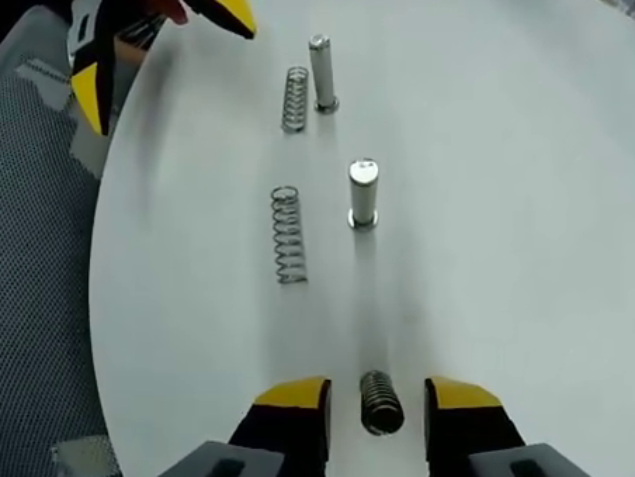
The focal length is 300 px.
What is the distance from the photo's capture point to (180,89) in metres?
0.223

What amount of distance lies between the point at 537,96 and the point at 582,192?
93 millimetres

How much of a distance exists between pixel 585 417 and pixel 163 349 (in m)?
0.287

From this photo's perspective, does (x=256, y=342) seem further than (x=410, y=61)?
No

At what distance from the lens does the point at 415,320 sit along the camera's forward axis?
149 millimetres

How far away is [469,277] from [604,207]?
142mm

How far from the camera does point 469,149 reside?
6.80 inches

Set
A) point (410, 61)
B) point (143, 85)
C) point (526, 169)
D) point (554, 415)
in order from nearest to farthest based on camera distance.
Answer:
point (554, 415), point (526, 169), point (410, 61), point (143, 85)

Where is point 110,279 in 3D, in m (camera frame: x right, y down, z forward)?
(-0.158, 0.028, 0.182)

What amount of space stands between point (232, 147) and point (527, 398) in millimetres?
252

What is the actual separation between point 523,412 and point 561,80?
293 millimetres

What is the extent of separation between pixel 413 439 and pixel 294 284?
11.1 cm

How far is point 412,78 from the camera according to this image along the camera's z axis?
19.4 centimetres

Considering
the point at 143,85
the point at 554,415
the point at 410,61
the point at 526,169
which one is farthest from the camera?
the point at 143,85

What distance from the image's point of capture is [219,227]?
7.04 inches

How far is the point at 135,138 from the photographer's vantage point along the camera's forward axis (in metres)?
0.215

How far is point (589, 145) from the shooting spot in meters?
0.163

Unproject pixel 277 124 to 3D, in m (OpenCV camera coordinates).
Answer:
(-0.030, -0.078, 0.195)

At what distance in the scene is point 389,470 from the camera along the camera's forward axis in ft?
0.415

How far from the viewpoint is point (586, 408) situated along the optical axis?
0.112m

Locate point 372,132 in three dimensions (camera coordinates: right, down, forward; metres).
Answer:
(0.035, -0.069, 0.183)

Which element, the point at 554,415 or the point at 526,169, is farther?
the point at 526,169

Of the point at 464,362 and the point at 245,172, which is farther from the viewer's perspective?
the point at 245,172
